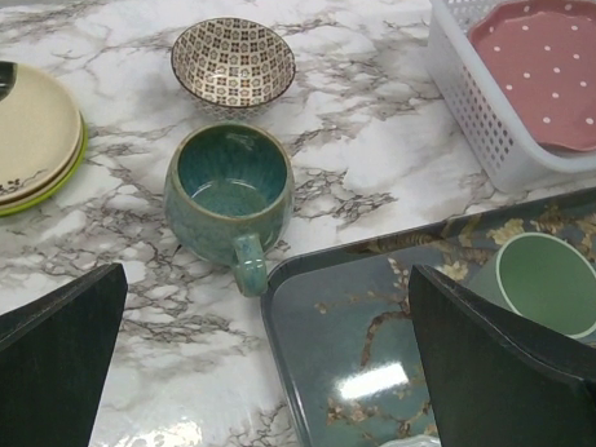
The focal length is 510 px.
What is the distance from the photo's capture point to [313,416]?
0.383 metres

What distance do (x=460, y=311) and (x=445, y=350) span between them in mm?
16

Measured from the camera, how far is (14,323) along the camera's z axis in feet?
0.325

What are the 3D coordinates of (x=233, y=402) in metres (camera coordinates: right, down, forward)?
(-0.049, 0.135, 0.383)

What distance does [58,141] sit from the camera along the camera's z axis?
0.439m

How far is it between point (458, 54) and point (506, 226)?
0.566ft

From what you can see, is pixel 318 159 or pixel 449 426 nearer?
pixel 449 426

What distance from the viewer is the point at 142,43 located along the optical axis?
21.49 inches

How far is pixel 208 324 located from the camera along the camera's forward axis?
0.408 meters

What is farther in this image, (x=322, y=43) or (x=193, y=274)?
(x=322, y=43)

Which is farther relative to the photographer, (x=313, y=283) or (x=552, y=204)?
(x=552, y=204)

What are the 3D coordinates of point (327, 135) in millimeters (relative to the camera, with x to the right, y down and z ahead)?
(31, -92, 525)

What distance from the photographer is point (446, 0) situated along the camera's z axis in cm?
54.5

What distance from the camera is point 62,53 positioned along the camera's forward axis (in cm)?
52.0

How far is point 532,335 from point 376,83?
1.691ft

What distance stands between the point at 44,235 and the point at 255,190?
183 mm

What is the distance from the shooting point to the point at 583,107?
506mm

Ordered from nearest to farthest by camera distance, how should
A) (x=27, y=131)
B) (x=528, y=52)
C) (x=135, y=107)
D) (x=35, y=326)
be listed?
(x=35, y=326) → (x=27, y=131) → (x=135, y=107) → (x=528, y=52)

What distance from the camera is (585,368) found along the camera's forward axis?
0.076 meters

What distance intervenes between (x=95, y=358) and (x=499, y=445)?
0.096 metres

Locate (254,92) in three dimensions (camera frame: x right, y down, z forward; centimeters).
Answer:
(-4.5, -13.5, 51.6)

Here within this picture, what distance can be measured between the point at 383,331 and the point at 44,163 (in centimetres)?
32.2

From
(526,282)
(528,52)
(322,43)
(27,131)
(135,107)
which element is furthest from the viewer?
(322,43)
